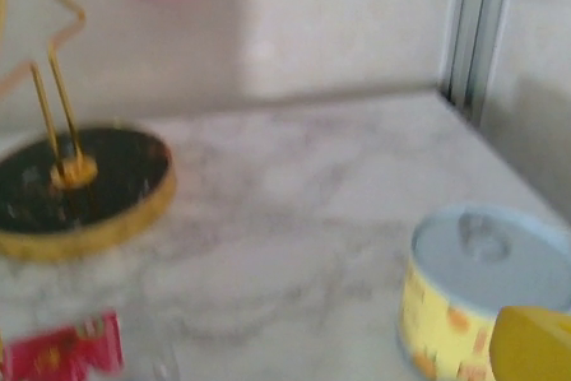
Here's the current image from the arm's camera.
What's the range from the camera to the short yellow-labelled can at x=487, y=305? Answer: Roughly 0.211 m.
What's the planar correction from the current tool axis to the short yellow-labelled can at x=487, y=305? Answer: You'd move 0.102 m to the right and 0.081 m down.
